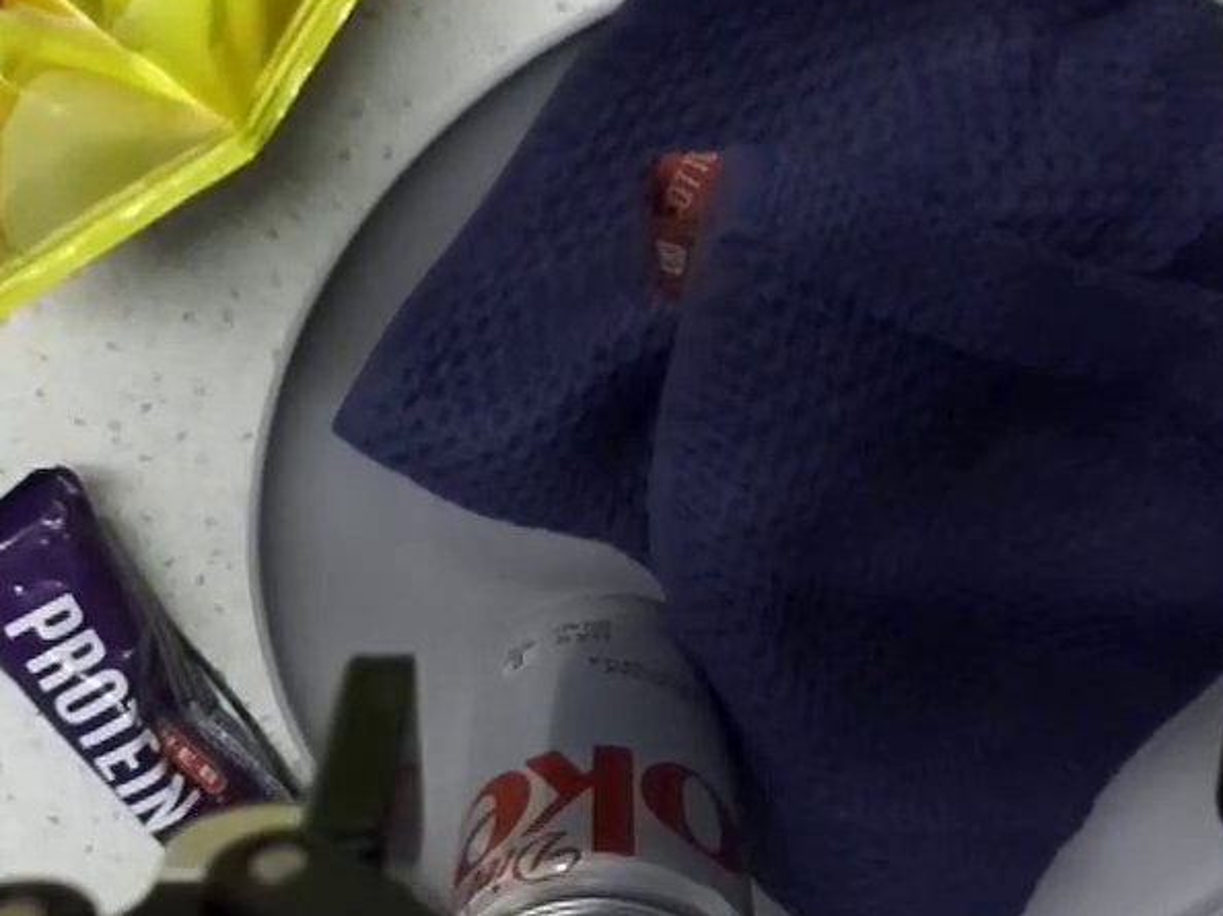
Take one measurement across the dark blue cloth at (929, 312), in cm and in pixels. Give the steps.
Real size ≈ 14.6 cm
Endpoints: (663, 584), (1215, 21)
Size in pixels = sqrt((1215 - 663)^2 + (584 - 21)^2) = 788 px
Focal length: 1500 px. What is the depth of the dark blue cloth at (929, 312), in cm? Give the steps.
Distance = focal length * real size / size in pixels = 1500 * 14.6 / 788 = 27.8 cm
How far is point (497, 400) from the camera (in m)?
0.30
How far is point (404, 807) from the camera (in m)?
0.13
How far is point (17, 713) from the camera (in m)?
0.36
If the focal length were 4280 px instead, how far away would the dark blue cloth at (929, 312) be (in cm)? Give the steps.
Distance = focal length * real size / size in pixels = 4280 * 14.6 / 788 = 79.3 cm
